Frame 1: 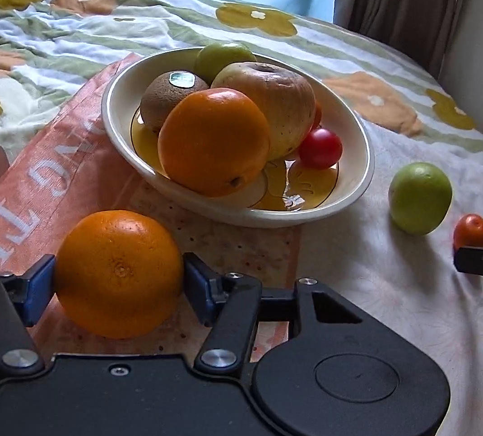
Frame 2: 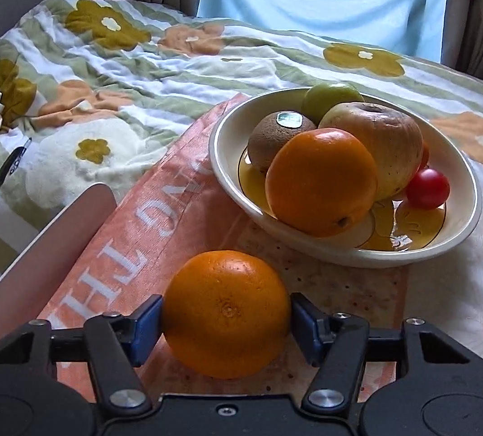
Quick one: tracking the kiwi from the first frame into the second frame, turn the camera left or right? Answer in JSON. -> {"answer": "right"}
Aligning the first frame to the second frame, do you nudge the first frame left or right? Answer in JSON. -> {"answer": "right"}
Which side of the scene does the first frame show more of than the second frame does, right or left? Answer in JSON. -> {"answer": "right"}
